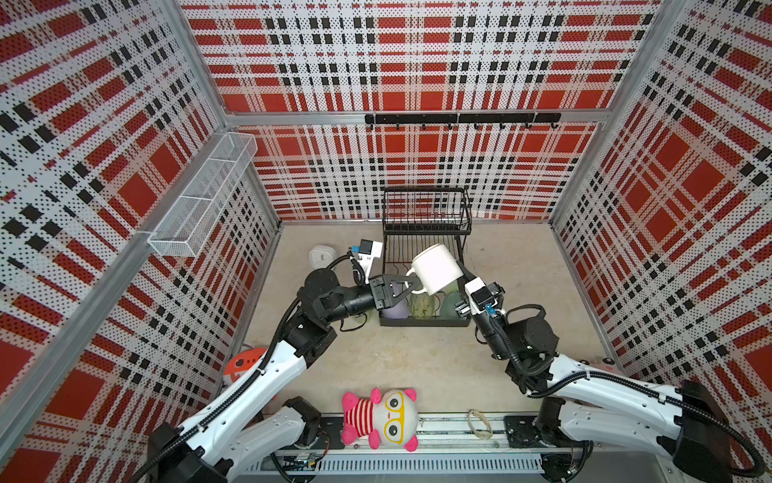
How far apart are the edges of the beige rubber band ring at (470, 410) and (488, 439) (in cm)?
7.4
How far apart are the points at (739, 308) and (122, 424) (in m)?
1.26
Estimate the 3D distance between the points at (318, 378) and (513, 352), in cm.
57.7
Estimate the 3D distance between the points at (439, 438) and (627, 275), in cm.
71.6
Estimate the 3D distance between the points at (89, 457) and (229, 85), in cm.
91.3
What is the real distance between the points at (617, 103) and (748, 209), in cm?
46.6
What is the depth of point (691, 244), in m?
0.68
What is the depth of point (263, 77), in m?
0.83
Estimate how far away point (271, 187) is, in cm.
114.4
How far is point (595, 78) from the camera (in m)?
0.84
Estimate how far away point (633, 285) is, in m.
0.86
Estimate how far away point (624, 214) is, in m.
0.89
